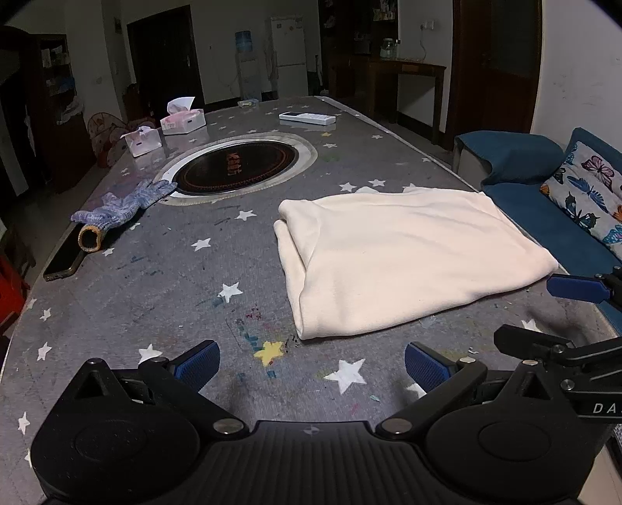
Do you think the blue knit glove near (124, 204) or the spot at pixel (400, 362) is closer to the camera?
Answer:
spot at pixel (400, 362)
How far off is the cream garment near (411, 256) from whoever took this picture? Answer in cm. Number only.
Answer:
24.1
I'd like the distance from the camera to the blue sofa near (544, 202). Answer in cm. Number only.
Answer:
92.2
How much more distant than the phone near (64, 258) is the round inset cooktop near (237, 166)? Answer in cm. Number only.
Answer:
17.1
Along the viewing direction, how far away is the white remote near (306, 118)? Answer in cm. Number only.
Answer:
62.8
